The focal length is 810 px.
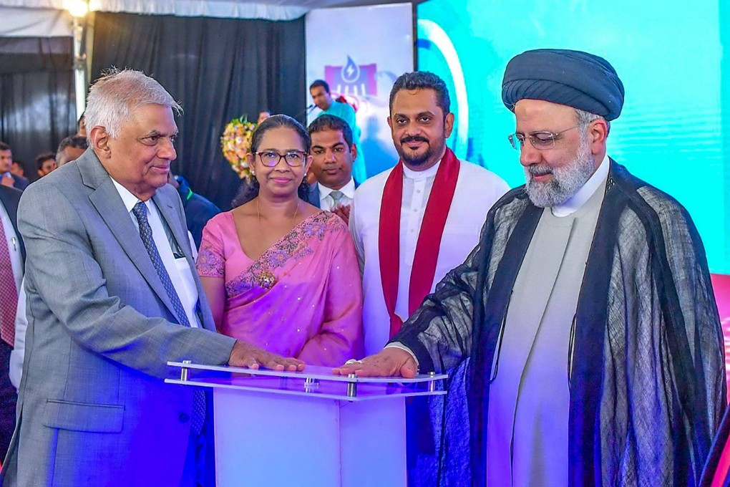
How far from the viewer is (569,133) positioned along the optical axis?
2.46m

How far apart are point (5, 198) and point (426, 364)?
2554mm

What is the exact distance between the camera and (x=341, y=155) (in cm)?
431

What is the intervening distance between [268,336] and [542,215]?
1.15 meters

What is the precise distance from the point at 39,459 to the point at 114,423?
0.75ft

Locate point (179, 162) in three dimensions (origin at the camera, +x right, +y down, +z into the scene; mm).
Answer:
(-1961, -853, 8617)

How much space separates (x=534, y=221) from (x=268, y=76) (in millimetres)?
6540

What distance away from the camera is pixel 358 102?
788 centimetres

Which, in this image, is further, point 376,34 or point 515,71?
point 376,34

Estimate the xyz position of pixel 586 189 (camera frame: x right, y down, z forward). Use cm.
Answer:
(69, -17, 252)

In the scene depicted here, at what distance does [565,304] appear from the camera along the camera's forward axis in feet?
7.98

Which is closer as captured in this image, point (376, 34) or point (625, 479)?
point (625, 479)

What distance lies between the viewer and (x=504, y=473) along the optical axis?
2.54m

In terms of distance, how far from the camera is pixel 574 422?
222cm

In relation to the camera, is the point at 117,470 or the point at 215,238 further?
the point at 215,238

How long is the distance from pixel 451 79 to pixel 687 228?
16.4ft

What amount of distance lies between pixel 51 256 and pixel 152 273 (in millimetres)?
295

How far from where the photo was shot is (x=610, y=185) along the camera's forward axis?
2.43 meters

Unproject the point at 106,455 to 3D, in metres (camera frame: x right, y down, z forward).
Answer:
(-0.75, 0.61, 2.35)

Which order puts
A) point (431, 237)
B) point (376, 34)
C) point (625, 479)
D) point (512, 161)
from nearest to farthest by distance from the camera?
point (625, 479) → point (431, 237) → point (512, 161) → point (376, 34)

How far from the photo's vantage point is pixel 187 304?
2.65 metres

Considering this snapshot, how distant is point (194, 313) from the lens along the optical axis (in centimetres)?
270

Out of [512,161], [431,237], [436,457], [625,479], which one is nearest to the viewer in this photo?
[625,479]
